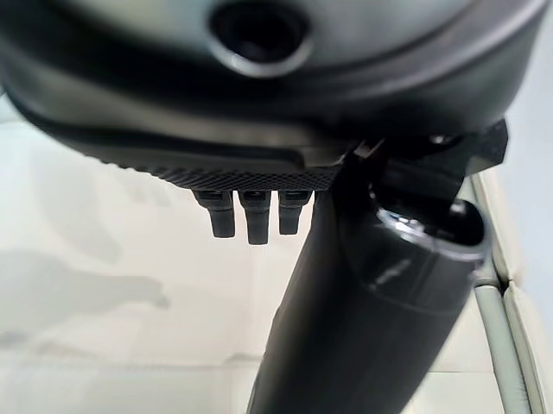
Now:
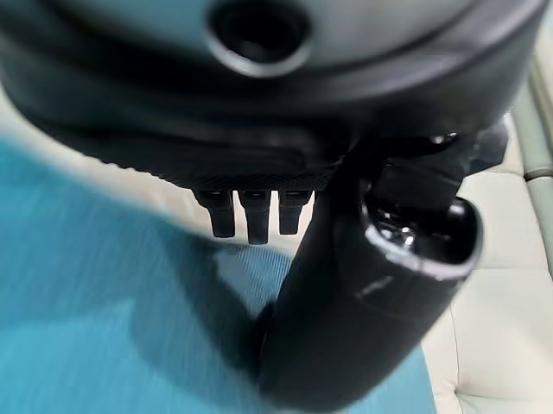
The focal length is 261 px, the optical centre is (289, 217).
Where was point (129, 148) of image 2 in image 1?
on the gripper
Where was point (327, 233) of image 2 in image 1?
on the gripper
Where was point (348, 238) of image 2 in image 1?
on the gripper
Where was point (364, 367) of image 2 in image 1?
on the gripper
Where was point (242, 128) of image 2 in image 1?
on the gripper
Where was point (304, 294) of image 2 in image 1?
on the gripper
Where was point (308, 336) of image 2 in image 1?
on the gripper
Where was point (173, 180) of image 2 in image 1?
on the gripper
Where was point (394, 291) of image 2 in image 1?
on the gripper
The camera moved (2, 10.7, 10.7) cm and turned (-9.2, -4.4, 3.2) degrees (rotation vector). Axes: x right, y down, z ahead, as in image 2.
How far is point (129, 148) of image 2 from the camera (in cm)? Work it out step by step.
Match in image 1: it moves with the camera, so can't triangulate
Estimated depth ~ 6.0 cm
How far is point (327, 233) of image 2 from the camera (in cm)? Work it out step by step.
Match in image 1: it moves with the camera, so can't triangulate
Estimated depth ~ 6.7 cm
